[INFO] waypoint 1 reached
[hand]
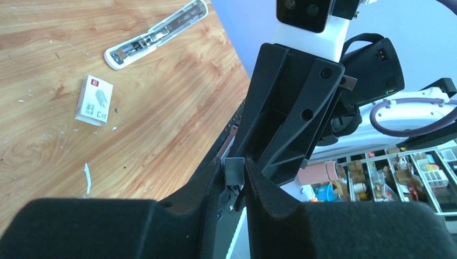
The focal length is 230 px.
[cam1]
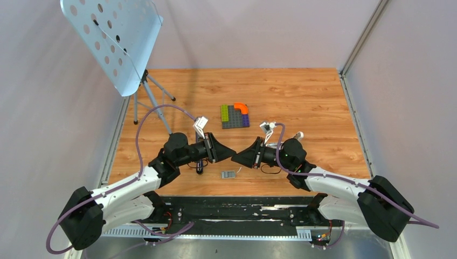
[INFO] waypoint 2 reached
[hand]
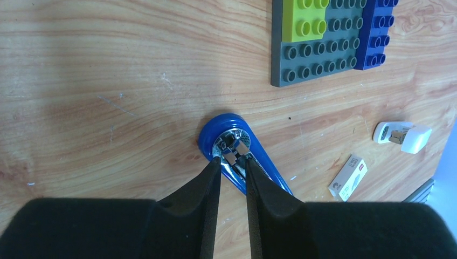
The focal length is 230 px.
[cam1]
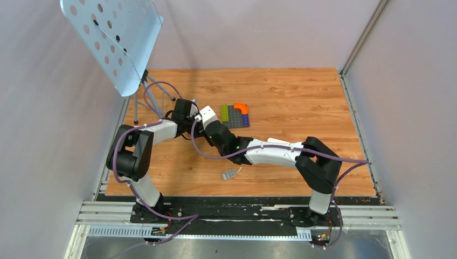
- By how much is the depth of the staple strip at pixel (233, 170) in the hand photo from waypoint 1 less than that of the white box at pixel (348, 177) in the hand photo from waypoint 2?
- 144 mm
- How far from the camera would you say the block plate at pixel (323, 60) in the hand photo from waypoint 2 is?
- roughly 191 mm
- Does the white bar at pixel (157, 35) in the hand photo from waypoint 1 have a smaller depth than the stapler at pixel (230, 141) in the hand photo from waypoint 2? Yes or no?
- no
